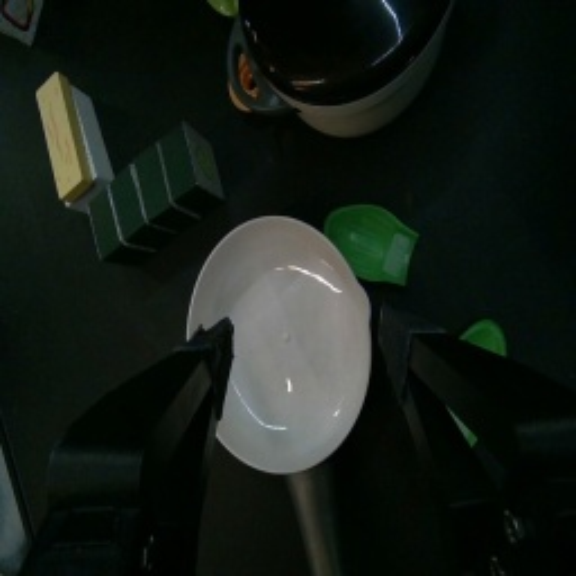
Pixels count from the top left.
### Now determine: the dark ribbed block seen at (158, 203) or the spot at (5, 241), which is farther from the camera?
the spot at (5, 241)

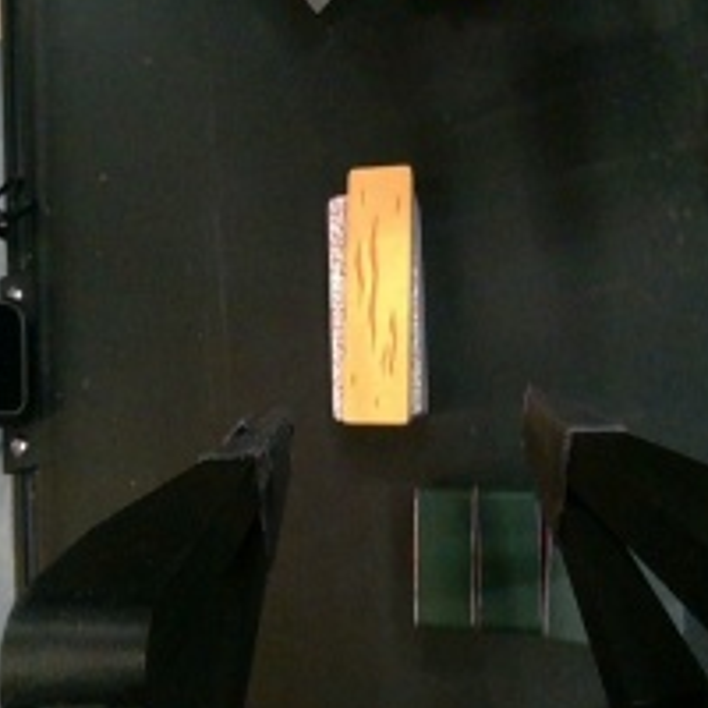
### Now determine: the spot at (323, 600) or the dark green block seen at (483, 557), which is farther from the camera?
the spot at (323, 600)

